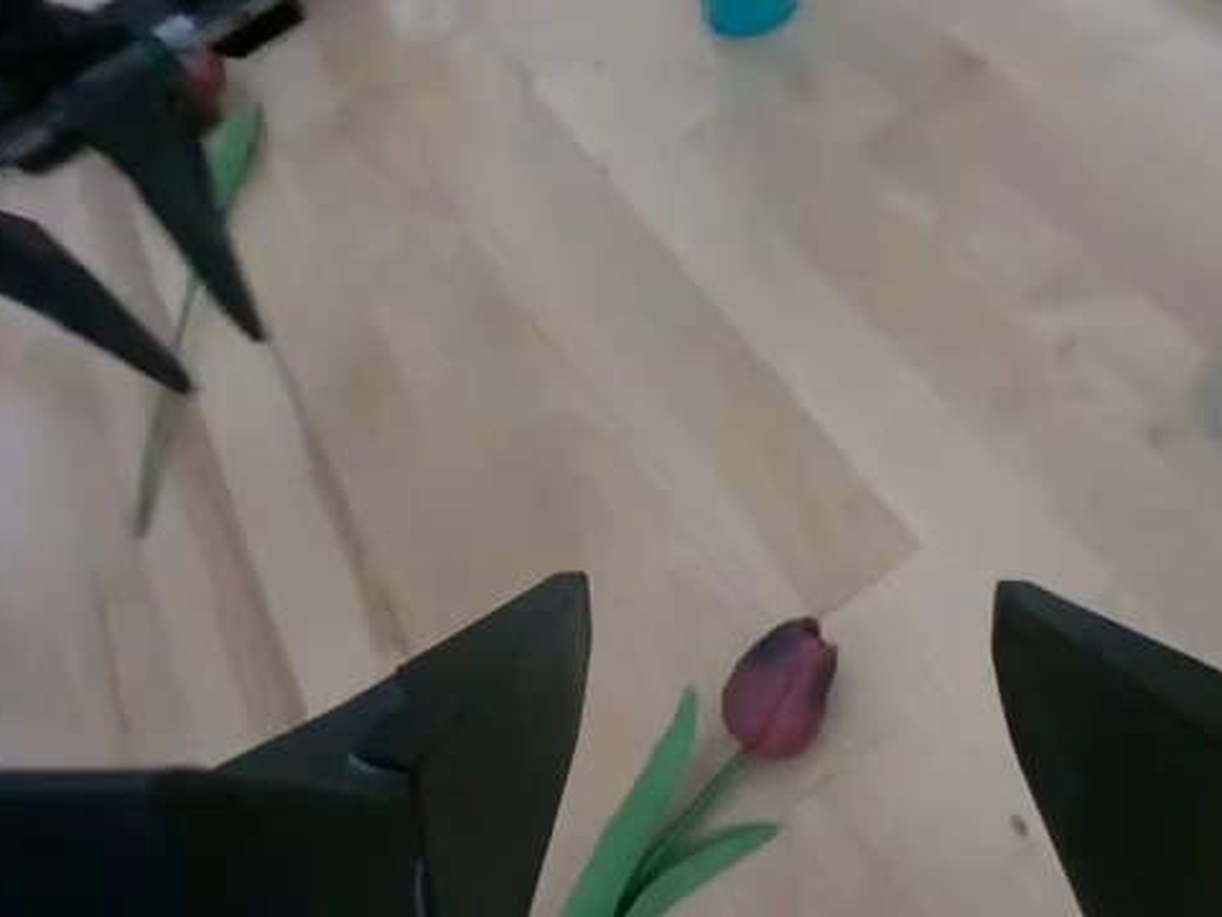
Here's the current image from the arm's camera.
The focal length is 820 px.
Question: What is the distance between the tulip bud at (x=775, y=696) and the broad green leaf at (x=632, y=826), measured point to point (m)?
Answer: Approximately 0.06 m.

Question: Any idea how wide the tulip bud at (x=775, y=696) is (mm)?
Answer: Something like 44 mm.

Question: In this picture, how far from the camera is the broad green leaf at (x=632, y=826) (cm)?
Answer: It's 27 cm away.

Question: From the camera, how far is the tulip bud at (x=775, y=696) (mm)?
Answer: Approximately 266 mm.

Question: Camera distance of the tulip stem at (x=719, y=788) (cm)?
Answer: It's 28 cm away.

